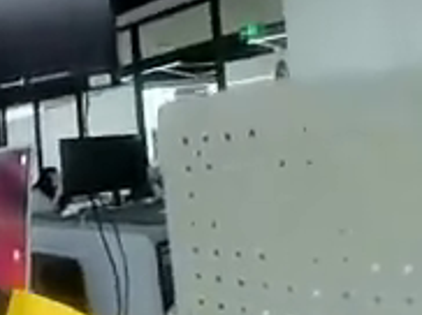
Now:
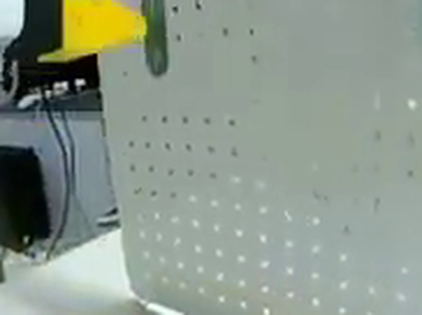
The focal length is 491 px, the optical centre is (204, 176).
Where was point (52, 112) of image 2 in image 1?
[101, 223]
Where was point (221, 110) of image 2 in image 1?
[279, 242]
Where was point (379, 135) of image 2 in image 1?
out of view
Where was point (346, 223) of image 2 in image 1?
out of view
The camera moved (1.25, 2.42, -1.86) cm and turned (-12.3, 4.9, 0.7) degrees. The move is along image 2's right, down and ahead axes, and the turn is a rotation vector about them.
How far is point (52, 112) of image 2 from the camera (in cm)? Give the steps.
Same point in image 1: (101, 223)
Lens distortion: too large to triangulate
Estimated depth ≈ 259.0 cm
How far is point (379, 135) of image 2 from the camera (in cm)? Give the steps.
Same point in image 1: out of view, so can't triangulate
Estimated depth ≈ 33.8 cm
